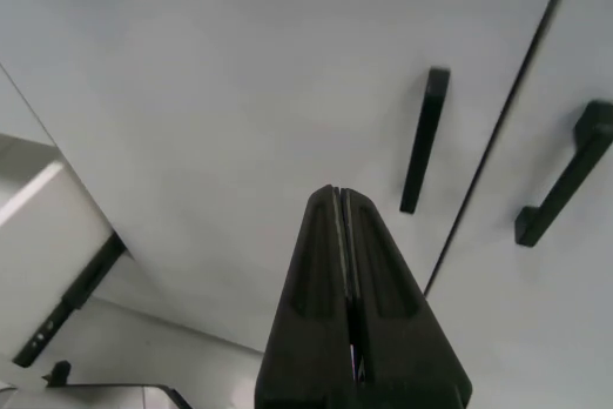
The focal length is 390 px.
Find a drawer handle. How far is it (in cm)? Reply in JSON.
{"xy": [595, 131], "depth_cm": 18.1}
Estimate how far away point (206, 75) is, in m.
0.277
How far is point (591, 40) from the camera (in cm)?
17.3
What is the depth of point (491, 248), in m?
0.287
